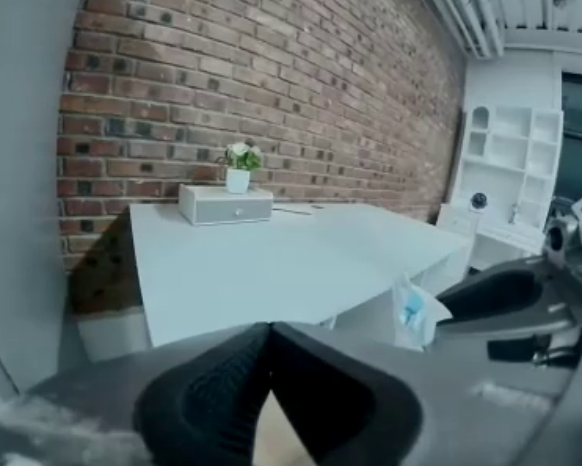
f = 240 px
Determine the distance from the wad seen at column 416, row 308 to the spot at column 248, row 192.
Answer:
approximately 57 cm
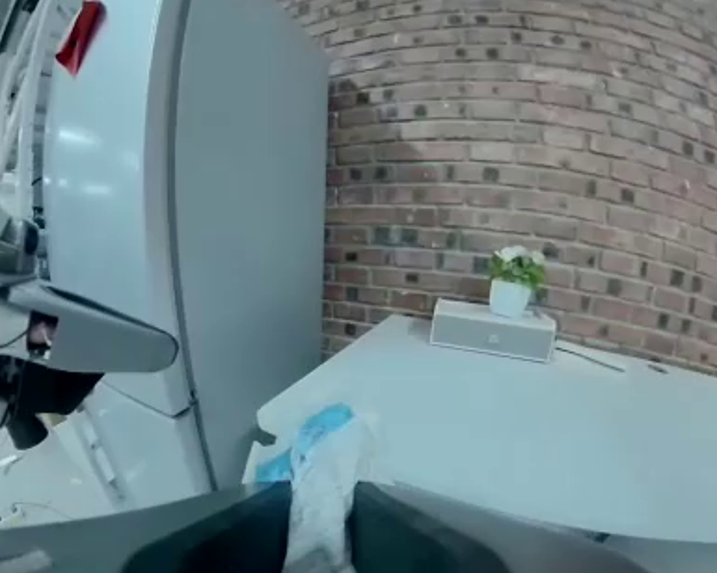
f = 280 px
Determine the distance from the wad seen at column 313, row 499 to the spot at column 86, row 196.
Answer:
approximately 54 cm
